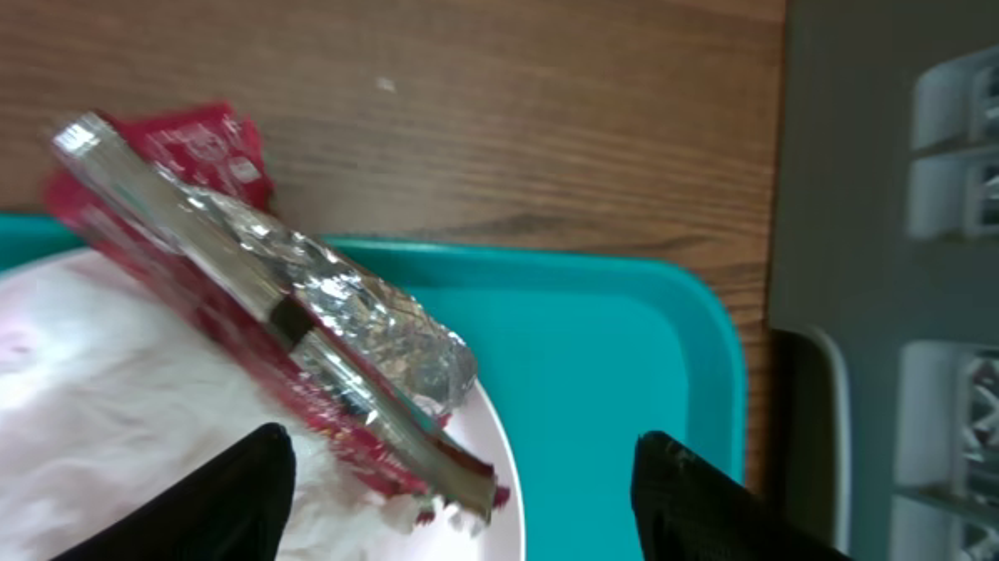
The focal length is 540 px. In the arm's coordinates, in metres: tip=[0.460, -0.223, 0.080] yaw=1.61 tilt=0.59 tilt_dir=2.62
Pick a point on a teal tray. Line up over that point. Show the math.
Teal tray: pixel (600, 334)
Going straight down, the gripper lands at: (413, 411)
Offset right in the image ~ 0.085 m
Offset up in the image ~ 0.011 m
Image right, in the arm's axes = (cos(yaw), sin(yaw)) = (cos(1.61), sin(1.61)) = (-0.039, 0.999)
Image up, in the arm's axes = (-sin(yaw), cos(yaw)) = (-0.999, -0.039)
Move = offset right * image right + offset up * image up = 0.085 * (-0.039, 0.999) + 0.011 * (-0.999, -0.039) = (-0.014, 0.084) m
Target = tip + move = (0.460, -0.223) + (-0.014, 0.084) = (0.446, -0.139) m
Length of the move = sqrt((-0.014)**2 + 0.084**2) = 0.085 m
Lined up to begin with (within 0.02 m)? 0.085 >= 0.02, so no
